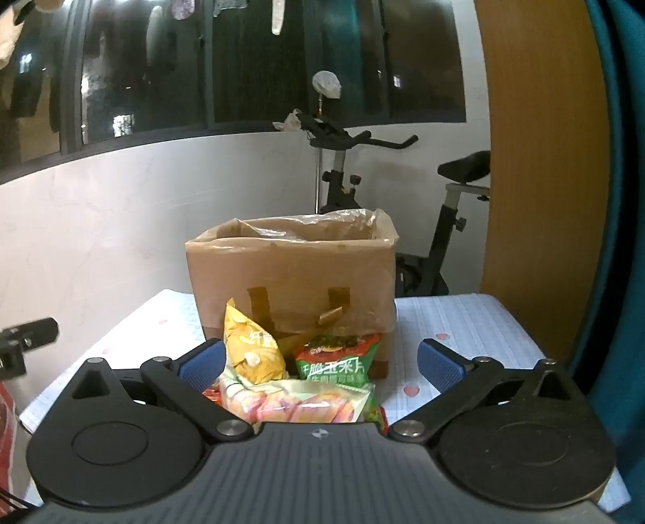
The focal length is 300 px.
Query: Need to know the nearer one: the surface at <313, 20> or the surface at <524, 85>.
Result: The surface at <524, 85>
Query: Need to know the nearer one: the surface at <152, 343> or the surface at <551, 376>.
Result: The surface at <551, 376>
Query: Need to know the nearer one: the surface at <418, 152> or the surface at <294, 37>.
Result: The surface at <418, 152>
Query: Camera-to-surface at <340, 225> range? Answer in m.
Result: ~0.545m
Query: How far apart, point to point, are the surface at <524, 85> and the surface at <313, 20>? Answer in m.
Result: ~1.691m
